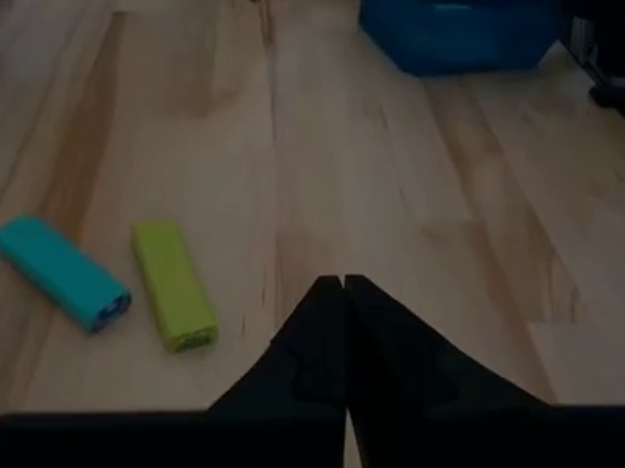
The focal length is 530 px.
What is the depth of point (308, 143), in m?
0.38
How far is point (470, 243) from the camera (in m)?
0.34
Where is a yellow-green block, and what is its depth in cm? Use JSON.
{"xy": [187, 323], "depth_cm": 25.1}
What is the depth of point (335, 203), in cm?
34.4
